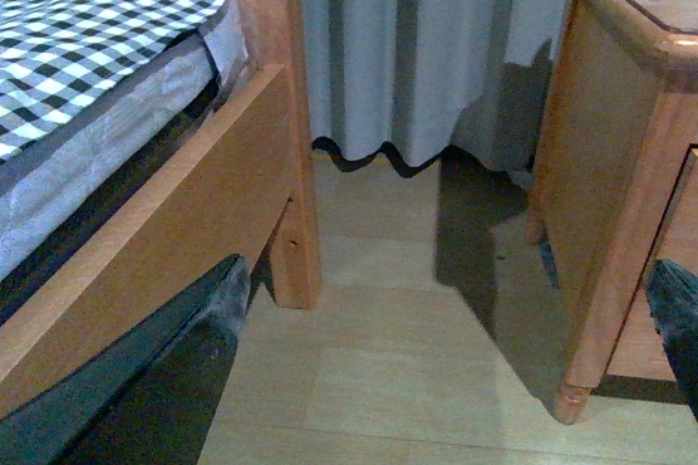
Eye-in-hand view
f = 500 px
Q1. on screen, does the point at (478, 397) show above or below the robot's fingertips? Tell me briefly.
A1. In the frame, the point at (478, 397) is below the robot's fingertips.

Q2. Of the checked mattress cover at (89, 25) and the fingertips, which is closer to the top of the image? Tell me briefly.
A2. The checked mattress cover at (89, 25) is nearer the top of the image than the fingertips.

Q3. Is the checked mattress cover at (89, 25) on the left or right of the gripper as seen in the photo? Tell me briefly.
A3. The checked mattress cover at (89, 25)? left.

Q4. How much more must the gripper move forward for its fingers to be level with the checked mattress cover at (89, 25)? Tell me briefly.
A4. Roughly 26.7 centimeters.

